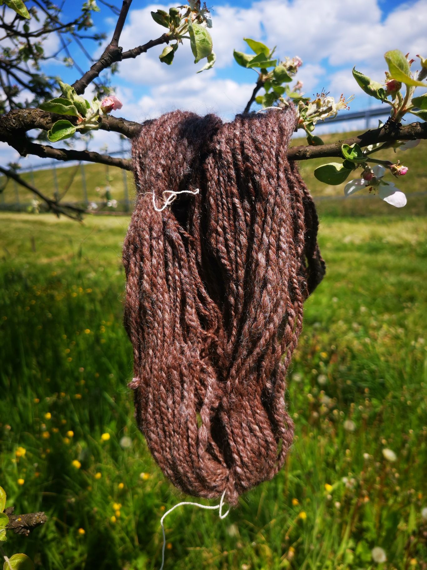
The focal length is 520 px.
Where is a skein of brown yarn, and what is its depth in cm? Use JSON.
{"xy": [217, 295], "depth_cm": 43.4}
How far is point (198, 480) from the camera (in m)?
0.39
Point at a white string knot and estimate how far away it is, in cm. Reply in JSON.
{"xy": [171, 197], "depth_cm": 41.0}
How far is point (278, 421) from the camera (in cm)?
40.6
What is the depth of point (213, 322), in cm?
42.0
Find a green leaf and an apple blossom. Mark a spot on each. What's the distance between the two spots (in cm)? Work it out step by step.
Green leaf: at (60, 107), depth ≈ 38.4 cm
Apple blossom: at (378, 186), depth ≈ 40.2 cm
Offset across the image ≈ 24.9 cm
Depth offset = 40.2 - 38.4 = 1.8 cm
Total distance = √(offset across the image² + depth offset²) = √(24.9² + 1.8²) = 25.0 cm
